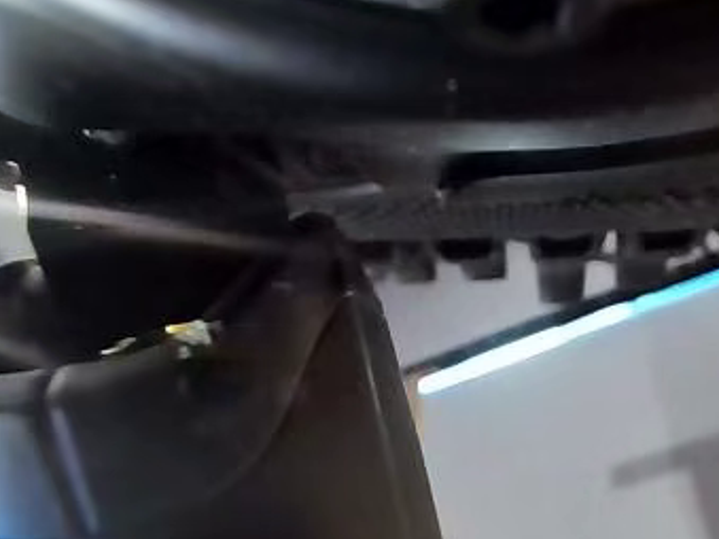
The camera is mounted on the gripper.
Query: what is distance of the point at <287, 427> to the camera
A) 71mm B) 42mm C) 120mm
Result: A) 71mm
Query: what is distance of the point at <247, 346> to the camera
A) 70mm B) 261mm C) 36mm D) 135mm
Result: A) 70mm
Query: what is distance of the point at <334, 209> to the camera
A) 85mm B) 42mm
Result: A) 85mm
